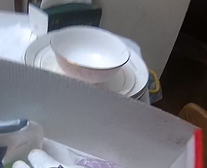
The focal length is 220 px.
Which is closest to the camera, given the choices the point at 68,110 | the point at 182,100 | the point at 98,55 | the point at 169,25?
the point at 68,110

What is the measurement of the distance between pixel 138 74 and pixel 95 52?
82mm

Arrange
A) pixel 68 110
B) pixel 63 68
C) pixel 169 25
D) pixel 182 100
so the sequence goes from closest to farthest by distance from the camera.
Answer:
pixel 68 110
pixel 63 68
pixel 169 25
pixel 182 100

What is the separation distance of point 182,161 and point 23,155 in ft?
0.56

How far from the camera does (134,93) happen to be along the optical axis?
328 mm

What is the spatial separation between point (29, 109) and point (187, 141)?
7.37 inches

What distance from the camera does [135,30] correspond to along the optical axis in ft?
4.11

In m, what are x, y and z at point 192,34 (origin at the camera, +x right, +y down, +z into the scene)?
(1.190, -0.684, 2.771)

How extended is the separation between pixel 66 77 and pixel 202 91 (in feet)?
6.41

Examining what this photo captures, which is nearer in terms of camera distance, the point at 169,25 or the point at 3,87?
the point at 3,87

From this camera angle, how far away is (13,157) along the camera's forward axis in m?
0.21

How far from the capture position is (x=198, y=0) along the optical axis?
2.48m

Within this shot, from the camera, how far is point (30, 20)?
1.577 feet

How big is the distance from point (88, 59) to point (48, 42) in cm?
9.8

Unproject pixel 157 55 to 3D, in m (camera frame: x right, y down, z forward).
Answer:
(0.328, -0.182, 1.332)

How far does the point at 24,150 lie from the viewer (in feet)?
0.69

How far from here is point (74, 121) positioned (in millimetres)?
255

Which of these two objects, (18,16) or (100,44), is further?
(18,16)

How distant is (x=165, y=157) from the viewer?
9.77 inches

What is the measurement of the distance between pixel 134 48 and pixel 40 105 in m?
0.33

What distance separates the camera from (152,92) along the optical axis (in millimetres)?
1275

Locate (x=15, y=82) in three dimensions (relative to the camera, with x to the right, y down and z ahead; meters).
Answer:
(-0.099, -0.004, 0.242)

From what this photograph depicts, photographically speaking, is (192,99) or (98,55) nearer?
(98,55)
